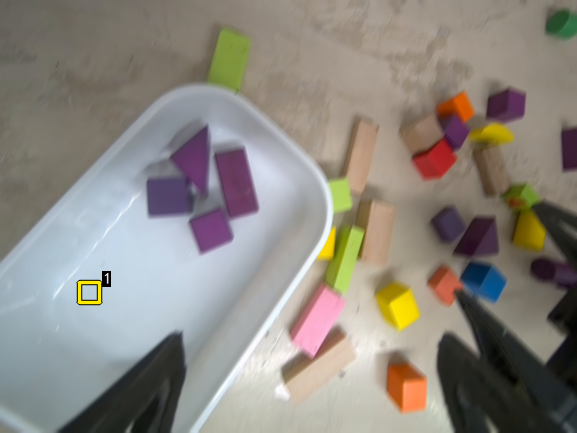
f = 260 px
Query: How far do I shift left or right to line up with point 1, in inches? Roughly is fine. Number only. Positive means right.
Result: -7
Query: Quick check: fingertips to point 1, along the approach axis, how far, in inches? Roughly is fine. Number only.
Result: 4
